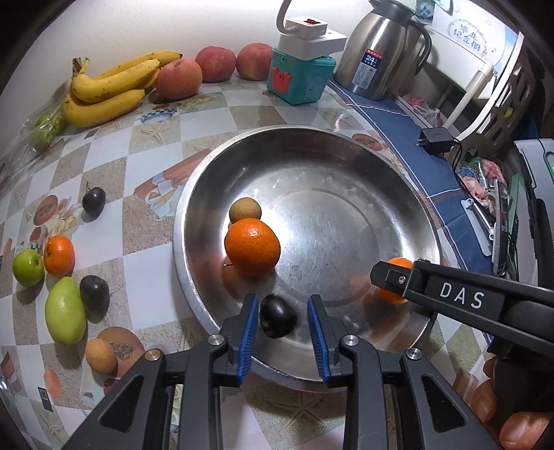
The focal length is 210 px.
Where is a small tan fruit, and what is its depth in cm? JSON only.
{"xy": [245, 208], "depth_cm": 15.5}
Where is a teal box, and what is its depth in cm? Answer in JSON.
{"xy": [298, 81], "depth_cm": 23.6}
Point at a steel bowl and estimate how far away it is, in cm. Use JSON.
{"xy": [339, 210], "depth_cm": 20.1}
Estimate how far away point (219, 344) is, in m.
0.074
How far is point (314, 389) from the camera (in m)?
0.102
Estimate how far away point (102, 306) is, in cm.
11.3
